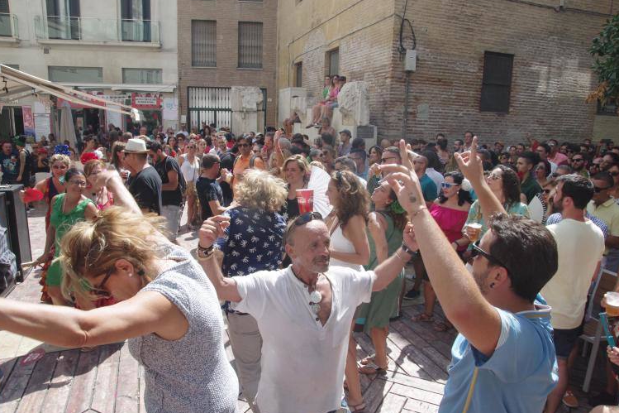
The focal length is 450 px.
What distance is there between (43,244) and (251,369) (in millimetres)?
6116

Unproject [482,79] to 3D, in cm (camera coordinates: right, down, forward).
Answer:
(488, -360, 1281)

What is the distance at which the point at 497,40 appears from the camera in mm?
12646

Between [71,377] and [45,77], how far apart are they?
2450cm

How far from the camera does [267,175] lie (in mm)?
3424

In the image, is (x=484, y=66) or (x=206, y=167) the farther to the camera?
(x=484, y=66)

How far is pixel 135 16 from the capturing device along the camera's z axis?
24.2 m

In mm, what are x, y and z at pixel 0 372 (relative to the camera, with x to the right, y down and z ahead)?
(-2439, 1304, 3568)

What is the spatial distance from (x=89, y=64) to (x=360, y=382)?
82.5ft

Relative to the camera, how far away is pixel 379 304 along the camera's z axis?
3.70 meters

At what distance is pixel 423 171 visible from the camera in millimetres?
5889

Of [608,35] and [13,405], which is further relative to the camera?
[608,35]

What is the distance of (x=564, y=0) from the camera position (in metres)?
13.1

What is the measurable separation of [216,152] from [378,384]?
8.36 meters

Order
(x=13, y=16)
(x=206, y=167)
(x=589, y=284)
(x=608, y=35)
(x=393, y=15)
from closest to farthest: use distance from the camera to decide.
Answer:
(x=589, y=284) → (x=206, y=167) → (x=608, y=35) → (x=393, y=15) → (x=13, y=16)

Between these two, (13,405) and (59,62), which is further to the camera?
(59,62)

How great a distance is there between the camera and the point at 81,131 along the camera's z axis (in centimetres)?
2251

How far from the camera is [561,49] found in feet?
44.2

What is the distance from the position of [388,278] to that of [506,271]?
103 cm

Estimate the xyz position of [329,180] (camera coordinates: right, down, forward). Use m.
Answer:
(0.17, -0.21, 3.78)

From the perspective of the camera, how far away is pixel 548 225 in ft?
11.4

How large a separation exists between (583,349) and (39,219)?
32.1ft

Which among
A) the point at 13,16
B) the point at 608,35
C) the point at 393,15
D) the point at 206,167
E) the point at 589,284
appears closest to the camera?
the point at 589,284
